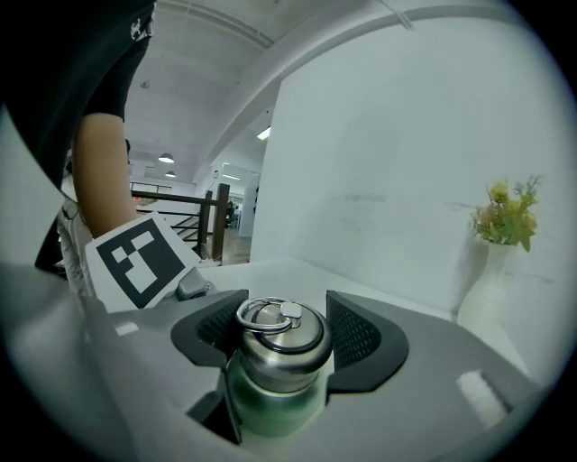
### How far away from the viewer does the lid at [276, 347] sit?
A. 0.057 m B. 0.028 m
A

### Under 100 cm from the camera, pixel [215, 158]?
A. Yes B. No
B

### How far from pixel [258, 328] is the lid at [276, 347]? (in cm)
1.4 cm

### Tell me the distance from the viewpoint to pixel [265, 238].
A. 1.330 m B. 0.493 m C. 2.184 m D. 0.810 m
D

